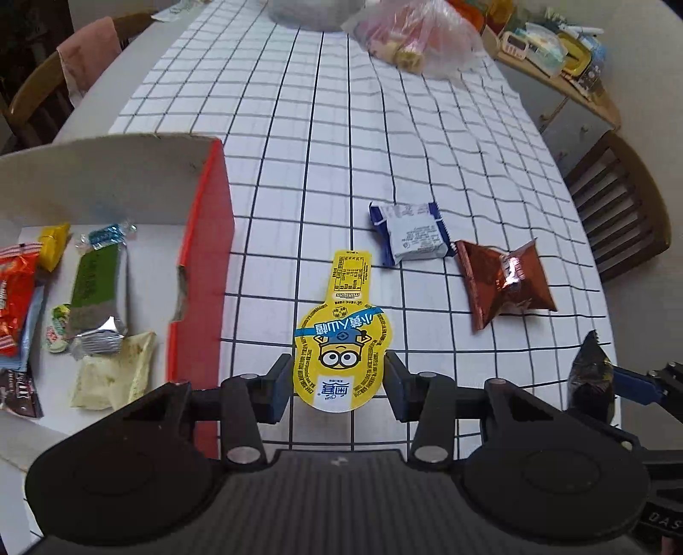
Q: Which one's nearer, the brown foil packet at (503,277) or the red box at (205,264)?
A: red box
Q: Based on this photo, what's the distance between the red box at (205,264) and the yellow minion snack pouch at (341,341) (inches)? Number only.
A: 3.7
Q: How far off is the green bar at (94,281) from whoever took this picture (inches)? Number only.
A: 7.4
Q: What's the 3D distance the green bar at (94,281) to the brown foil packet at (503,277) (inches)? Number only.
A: 13.3
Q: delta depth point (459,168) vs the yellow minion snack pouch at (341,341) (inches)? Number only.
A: 8.3
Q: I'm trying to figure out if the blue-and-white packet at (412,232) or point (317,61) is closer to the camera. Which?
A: blue-and-white packet at (412,232)
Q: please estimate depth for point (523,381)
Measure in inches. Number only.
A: 10.5
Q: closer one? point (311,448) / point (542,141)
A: point (311,448)
